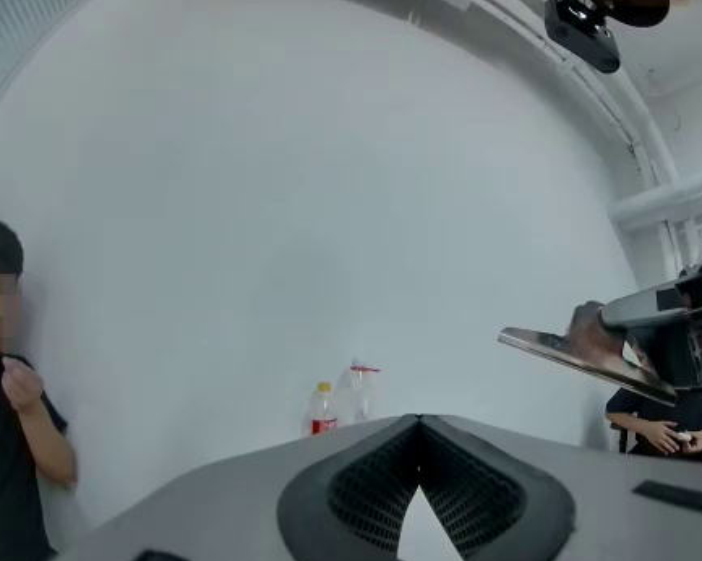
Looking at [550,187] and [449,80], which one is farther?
[550,187]

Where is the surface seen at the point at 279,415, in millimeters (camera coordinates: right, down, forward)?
(-141, 245, 425)

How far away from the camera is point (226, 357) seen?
0.431m

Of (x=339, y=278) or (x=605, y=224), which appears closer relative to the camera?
(x=339, y=278)

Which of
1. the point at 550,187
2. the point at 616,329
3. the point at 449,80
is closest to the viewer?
the point at 616,329

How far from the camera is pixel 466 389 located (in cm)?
48.8

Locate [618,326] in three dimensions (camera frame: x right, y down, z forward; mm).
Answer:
(220, 37, 126)

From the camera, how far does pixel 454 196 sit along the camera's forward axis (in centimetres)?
48.0

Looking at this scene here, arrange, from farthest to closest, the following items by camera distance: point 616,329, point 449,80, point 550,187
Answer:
1. point 550,187
2. point 449,80
3. point 616,329

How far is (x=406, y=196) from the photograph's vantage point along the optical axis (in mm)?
463

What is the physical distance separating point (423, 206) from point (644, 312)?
0.415 metres

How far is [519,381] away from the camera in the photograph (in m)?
0.526

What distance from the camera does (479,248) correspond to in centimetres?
51.4

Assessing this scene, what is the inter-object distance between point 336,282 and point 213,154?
309mm

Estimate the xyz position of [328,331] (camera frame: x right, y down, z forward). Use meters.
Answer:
(-0.044, 0.095, 0.460)

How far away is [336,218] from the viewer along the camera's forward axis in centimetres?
45.0

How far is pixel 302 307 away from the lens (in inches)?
17.77

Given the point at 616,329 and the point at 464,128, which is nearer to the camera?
the point at 616,329

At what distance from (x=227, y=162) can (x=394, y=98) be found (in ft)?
1.054

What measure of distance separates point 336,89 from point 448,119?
0.230 m

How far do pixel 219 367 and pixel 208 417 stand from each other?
103 millimetres

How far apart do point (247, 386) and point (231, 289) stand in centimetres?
17.8

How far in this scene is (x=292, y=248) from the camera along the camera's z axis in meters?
0.444
